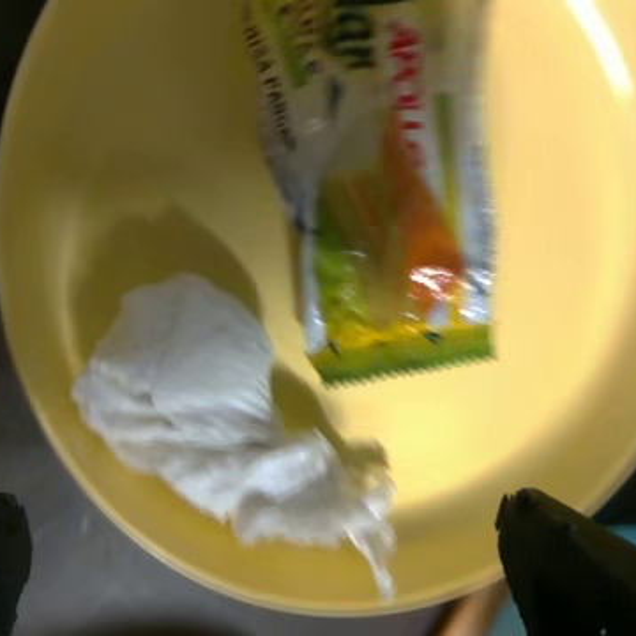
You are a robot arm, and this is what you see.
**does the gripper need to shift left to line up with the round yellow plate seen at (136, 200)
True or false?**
true

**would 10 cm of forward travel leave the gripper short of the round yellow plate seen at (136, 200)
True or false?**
false

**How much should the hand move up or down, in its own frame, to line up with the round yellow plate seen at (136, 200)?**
up: 3.9 cm

